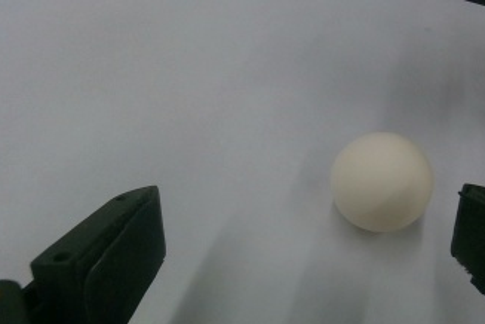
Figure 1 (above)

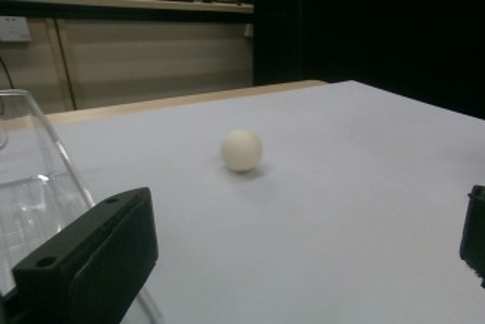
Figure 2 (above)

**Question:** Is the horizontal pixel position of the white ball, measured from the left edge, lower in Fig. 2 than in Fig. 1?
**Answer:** yes

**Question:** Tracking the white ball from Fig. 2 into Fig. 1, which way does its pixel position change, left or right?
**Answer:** right

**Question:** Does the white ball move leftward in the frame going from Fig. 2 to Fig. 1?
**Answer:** no

